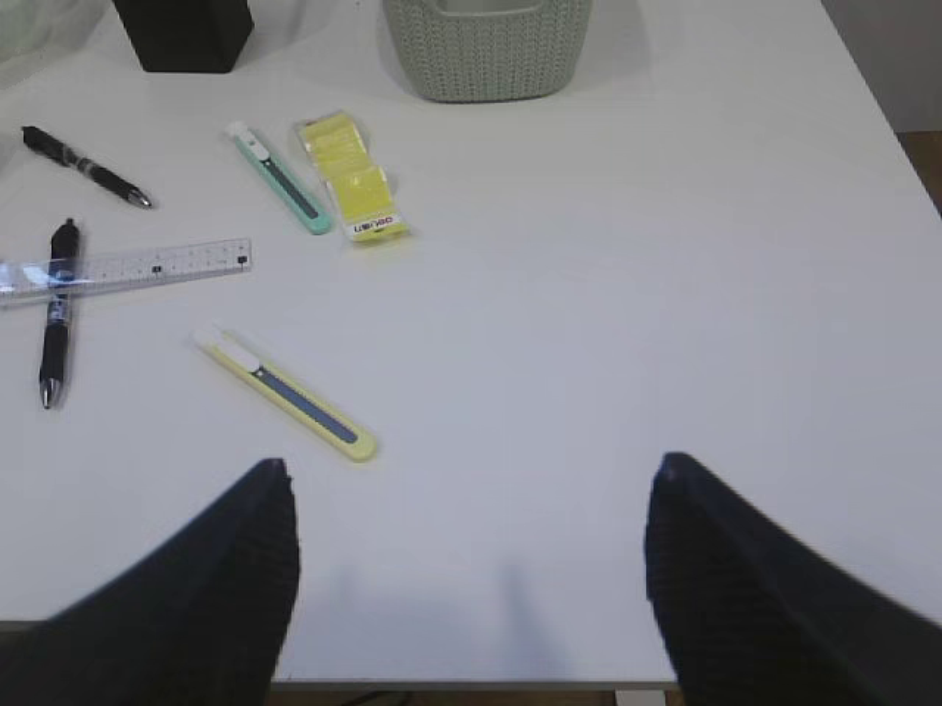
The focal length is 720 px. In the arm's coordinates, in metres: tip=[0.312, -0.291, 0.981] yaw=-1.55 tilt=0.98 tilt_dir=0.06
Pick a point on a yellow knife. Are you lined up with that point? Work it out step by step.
Yellow knife: at (287, 396)
Going straight down, the gripper lands at: (487, 653)
Error right in the image ≈ -0.101 m
Error up in the image ≈ 0.126 m
Image right, in the arm's axes = (cos(yaw), sin(yaw)) = (cos(-1.55), sin(-1.55)) = (0.021, -1.000)
Image up, in the arm's axes = (-sin(yaw), cos(yaw)) = (1.000, 0.021)
Move = error right · image right + error up · image up = -0.101 · (0.021, -1.000) + 0.126 · (1.000, 0.021) = (0.124, 0.104) m
Goal = tip + move = (0.312, -0.291) + (0.124, 0.104) = (0.436, -0.187) m
Length of the move = √(0.124² + 0.104²) = 0.162 m
Lined up (within 0.02 m)? 0.162 ≥ 0.02, so no
